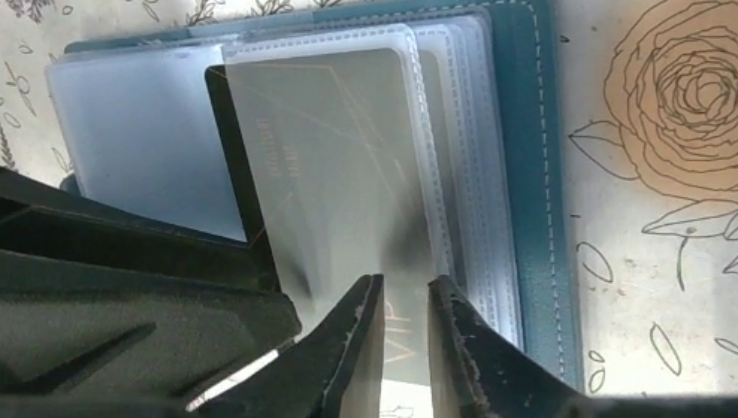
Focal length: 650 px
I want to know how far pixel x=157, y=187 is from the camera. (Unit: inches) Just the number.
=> 7.8
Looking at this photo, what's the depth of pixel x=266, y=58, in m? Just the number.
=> 0.149
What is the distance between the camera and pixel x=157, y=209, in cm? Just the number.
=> 20.1
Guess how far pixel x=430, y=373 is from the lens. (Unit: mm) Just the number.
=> 153
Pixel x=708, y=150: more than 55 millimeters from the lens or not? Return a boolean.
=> True
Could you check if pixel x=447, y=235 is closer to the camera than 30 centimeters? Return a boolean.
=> True
